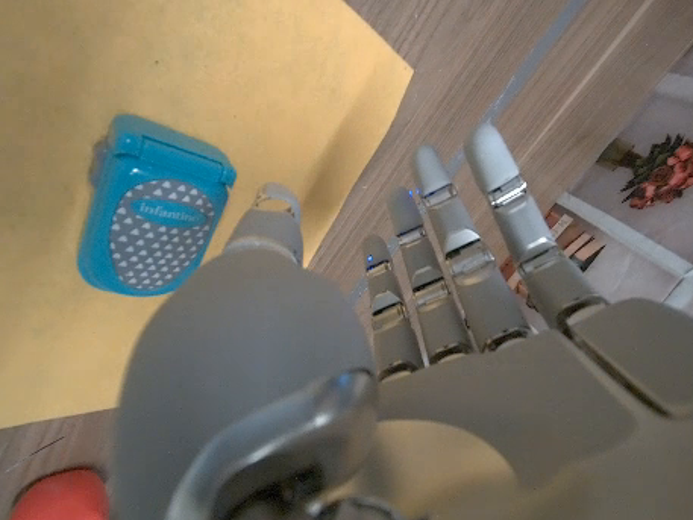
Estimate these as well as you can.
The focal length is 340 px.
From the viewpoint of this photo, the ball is 240 millimetres away.
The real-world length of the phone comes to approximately 81 millimetres.
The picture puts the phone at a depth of 158 millimetres.
